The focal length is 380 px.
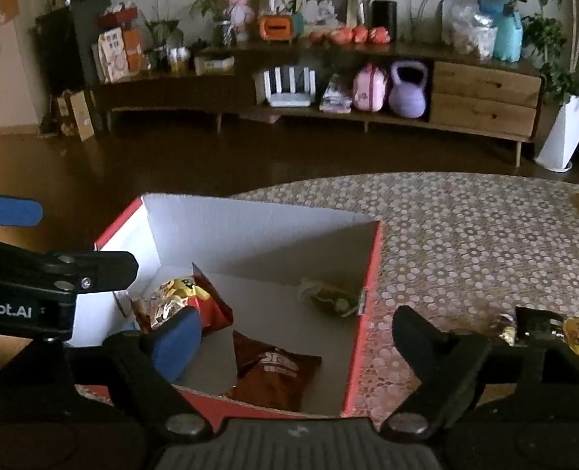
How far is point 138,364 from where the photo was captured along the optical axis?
7.9 centimetres

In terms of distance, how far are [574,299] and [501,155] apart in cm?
147.0

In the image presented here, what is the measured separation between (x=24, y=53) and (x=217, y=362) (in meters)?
2.923

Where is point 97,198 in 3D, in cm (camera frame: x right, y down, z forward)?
(-91.2, -16.9, 163.9)

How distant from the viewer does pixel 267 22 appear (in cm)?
163.3

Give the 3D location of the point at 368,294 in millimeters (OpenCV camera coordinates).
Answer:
(62, 47, 296)

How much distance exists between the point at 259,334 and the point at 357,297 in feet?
0.359

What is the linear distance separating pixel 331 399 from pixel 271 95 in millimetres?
1784

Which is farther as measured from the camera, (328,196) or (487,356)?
(328,196)

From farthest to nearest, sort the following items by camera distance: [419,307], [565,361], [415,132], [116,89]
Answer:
[116,89] > [415,132] > [419,307] > [565,361]

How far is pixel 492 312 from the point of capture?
38.3 centimetres

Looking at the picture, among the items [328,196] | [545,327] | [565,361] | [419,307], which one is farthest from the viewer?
[328,196]

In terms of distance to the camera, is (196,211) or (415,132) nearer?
(196,211)

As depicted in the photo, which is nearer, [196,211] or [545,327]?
[545,327]

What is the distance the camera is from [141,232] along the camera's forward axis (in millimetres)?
433

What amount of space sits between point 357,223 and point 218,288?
18.7 cm

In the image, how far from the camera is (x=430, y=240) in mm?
489

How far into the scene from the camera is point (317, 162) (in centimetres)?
168.8

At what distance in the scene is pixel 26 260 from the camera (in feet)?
0.374

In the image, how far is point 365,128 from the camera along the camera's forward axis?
1891 mm

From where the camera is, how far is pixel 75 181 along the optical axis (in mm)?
1796

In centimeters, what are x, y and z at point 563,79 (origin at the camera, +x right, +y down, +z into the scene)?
(118.5, -66.5, 122.4)

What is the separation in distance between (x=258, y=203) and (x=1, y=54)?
313.8 cm
